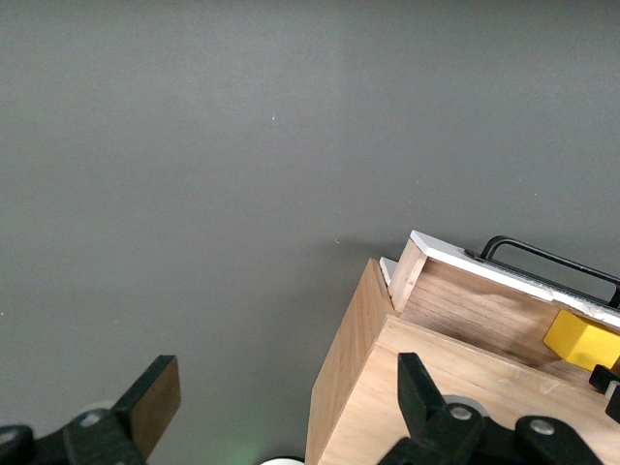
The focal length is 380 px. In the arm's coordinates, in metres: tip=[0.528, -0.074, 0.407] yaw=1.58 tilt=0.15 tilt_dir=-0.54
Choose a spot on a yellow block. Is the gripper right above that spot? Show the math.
Yellow block: pixel (582, 341)
Where the gripper would land: (327, 219)
Gap right in the picture ≈ 0.285 m
Gap up in the picture ≈ -0.110 m
Picture right, in the arm's axes = (cos(yaw), sin(yaw)) = (cos(1.58), sin(1.58)) = (-0.009, 1.000)
Picture up, in the arm's axes = (-sin(yaw), cos(yaw)) = (-1.000, -0.009)
Move = gap right × picture right + gap up × picture up = 0.285 × (-0.009, 1.000) + (-0.110) × (-1.000, -0.009) = (0.107, 0.286) m
Target = tip + move = (0.528, -0.074) + (0.107, 0.286) = (0.635, 0.212) m
Length of the move = √(0.107² + 0.286²) = 0.305 m
Lined up (within 0.02 m)? 0.305 ≥ 0.02, so no
